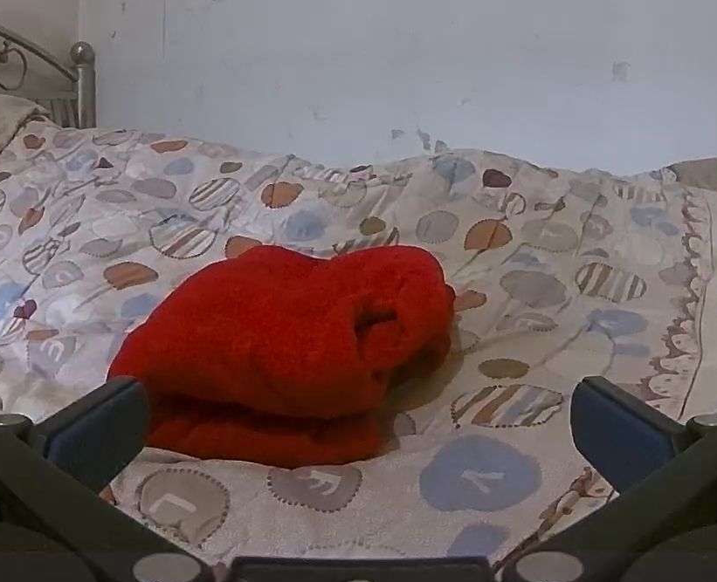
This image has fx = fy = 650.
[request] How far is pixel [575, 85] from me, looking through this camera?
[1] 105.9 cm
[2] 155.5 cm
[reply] 2
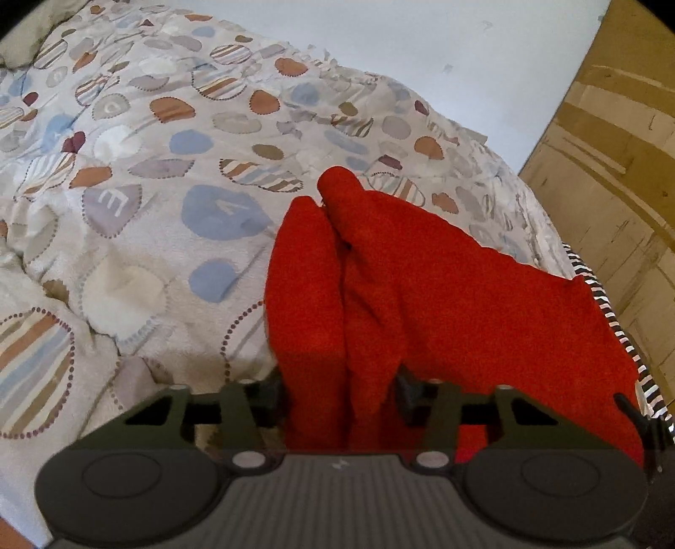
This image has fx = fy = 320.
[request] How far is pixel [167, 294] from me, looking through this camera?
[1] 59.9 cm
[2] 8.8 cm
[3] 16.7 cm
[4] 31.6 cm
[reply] 3
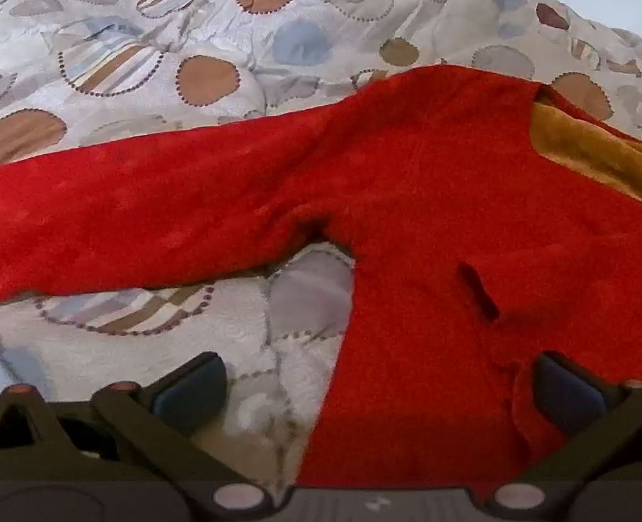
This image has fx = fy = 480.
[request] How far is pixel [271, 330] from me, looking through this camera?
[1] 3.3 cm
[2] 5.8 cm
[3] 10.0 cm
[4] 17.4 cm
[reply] 4
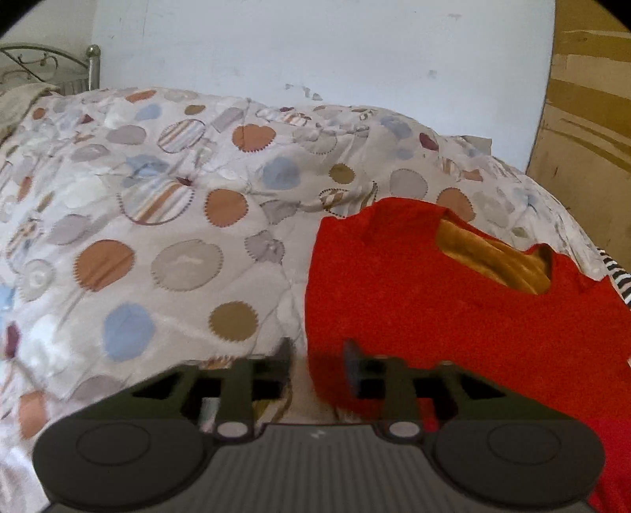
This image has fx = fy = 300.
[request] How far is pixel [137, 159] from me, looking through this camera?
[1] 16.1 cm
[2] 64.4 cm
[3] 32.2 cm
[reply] 3
